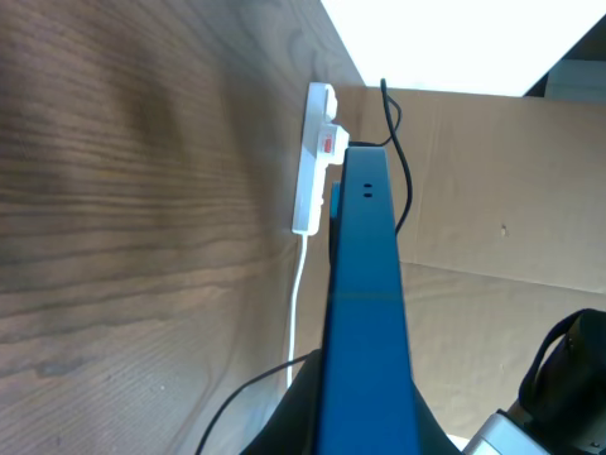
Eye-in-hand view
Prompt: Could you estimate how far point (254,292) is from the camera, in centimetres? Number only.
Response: 47

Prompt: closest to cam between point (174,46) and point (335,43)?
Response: point (174,46)

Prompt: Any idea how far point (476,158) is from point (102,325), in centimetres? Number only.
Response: 86

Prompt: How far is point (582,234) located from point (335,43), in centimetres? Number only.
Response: 67

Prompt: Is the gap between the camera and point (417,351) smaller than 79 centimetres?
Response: No.

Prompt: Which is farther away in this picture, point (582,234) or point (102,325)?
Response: point (582,234)

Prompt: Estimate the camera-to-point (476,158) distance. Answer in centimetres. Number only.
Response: 91

